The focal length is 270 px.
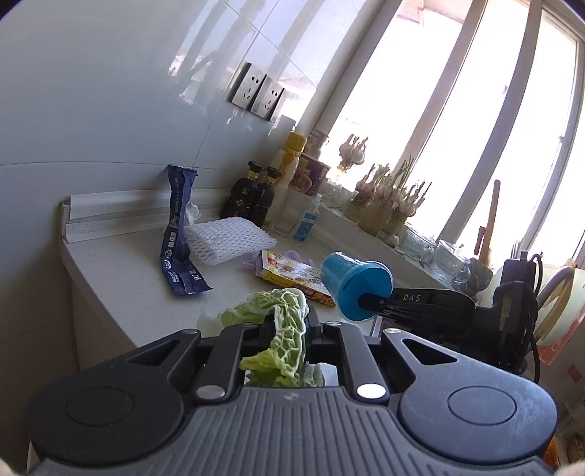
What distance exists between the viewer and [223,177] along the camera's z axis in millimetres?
589

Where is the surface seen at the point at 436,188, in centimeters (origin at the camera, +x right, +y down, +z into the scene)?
(44.7, -18.1, 74.0)

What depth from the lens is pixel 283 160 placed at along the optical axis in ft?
2.26

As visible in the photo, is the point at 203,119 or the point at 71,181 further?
the point at 203,119

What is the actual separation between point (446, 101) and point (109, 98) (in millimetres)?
920

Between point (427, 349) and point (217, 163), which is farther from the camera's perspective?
point (217, 163)

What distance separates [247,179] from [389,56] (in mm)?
685

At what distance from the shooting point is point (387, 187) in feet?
2.34

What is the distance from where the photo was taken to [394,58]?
0.72 m

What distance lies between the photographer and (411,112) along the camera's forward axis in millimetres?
743

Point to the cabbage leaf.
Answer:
(289,322)

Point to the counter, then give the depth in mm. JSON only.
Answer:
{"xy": [121, 271], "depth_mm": 289}

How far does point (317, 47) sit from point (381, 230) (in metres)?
0.55

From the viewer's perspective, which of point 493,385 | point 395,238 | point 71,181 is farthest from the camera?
point 395,238

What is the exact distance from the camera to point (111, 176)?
328 mm

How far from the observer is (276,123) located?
24.83 inches

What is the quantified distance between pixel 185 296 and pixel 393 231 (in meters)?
0.62

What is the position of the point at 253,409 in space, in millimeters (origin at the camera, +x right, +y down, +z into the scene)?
(-9, 37, 51)

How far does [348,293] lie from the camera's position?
1.052 ft
